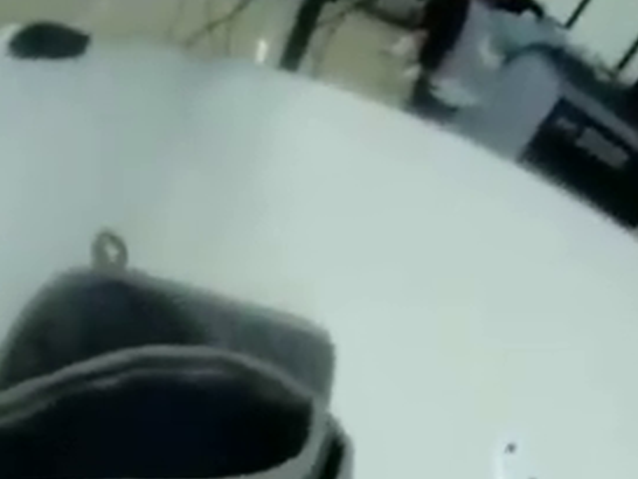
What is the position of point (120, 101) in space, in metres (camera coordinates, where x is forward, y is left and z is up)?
(0.471, 0.194, 0.152)

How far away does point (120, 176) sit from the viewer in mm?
390

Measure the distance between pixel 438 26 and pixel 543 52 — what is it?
37.34 inches

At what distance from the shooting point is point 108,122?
1.437 feet

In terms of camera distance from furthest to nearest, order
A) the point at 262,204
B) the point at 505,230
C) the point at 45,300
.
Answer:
the point at 505,230, the point at 262,204, the point at 45,300

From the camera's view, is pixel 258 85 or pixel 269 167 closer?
pixel 269 167

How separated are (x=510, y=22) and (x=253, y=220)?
2244 millimetres

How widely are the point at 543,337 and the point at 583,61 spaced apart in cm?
235.7

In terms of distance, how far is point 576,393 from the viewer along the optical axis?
427mm

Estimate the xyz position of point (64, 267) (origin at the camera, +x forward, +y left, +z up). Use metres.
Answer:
(0.308, 0.172, -0.012)

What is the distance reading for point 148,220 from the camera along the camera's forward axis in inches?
14.36

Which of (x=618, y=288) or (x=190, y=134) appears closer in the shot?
(x=190, y=134)

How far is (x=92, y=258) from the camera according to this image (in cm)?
32.2

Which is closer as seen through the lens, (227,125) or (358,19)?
(227,125)

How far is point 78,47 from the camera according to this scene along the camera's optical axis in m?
0.512

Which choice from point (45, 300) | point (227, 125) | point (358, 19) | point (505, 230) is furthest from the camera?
point (358, 19)

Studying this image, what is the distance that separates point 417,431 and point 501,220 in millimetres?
340

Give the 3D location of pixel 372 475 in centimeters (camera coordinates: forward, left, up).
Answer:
(28.5, -3.7, -14.5)

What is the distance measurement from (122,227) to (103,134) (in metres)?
0.127

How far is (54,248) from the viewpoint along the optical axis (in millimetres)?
315

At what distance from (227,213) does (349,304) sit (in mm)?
122

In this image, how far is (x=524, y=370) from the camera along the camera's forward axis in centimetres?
41.4

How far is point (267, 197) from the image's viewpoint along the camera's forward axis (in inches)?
17.11
